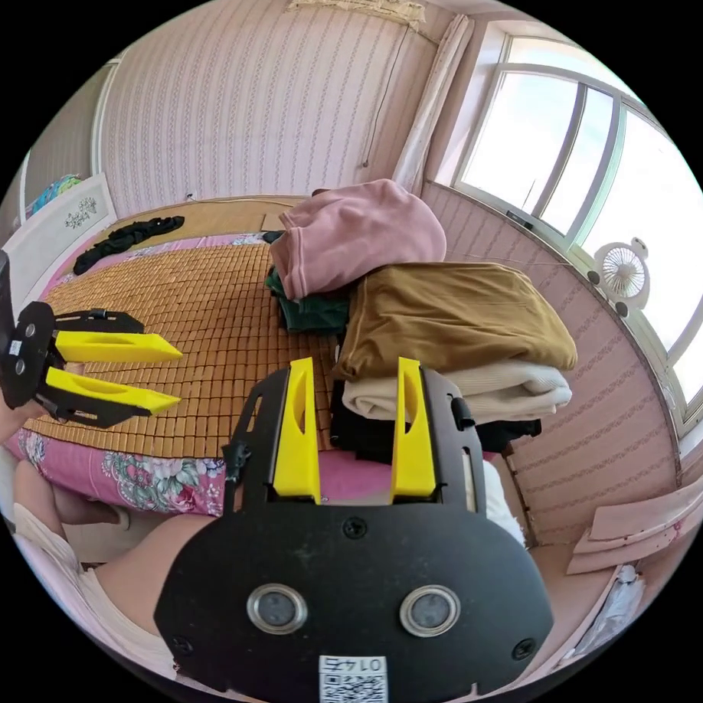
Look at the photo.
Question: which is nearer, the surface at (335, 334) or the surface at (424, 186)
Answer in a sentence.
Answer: The surface at (335, 334) is in front.

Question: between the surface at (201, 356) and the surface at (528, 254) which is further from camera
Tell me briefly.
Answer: The surface at (528, 254).

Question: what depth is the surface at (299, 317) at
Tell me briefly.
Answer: Estimated at 57.6 centimetres.

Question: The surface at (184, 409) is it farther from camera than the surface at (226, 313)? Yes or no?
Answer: no

